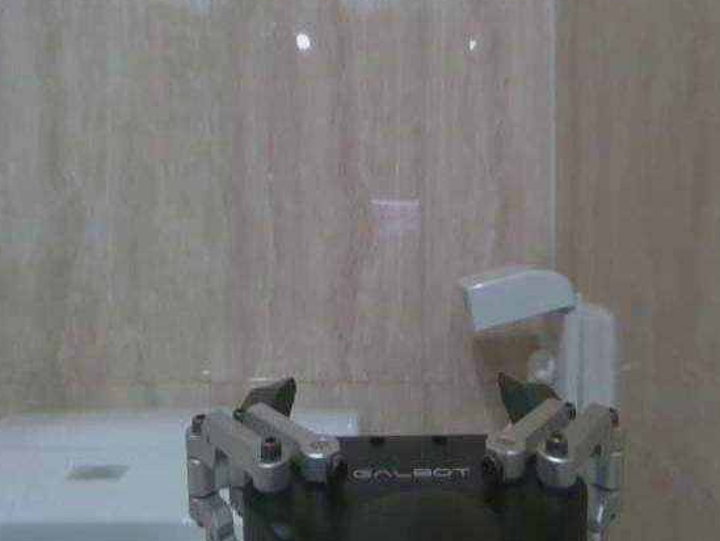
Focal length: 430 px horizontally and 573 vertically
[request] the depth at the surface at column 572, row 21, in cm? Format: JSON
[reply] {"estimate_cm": 44.5}
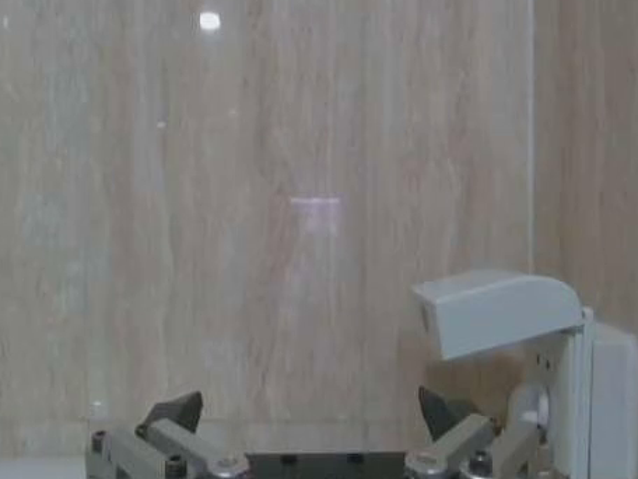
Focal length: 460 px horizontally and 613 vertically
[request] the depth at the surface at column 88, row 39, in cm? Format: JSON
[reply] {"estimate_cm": 48.0}
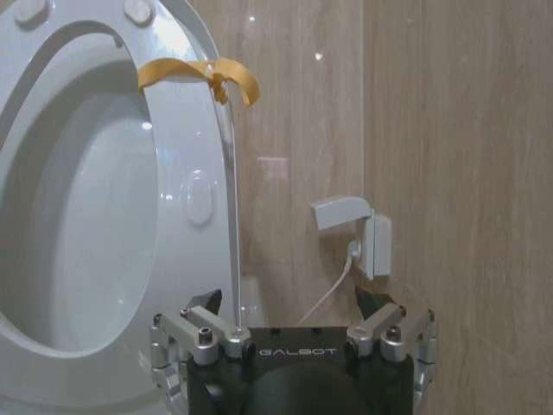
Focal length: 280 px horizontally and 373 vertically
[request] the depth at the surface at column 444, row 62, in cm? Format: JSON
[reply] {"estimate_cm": 33.0}
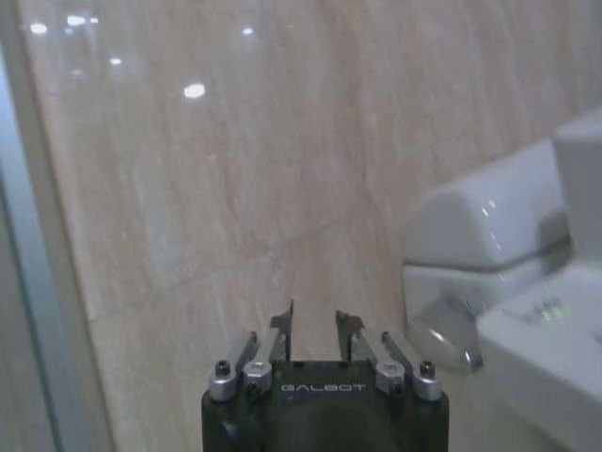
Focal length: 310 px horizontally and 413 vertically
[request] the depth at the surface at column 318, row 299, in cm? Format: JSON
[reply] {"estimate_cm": 37.1}
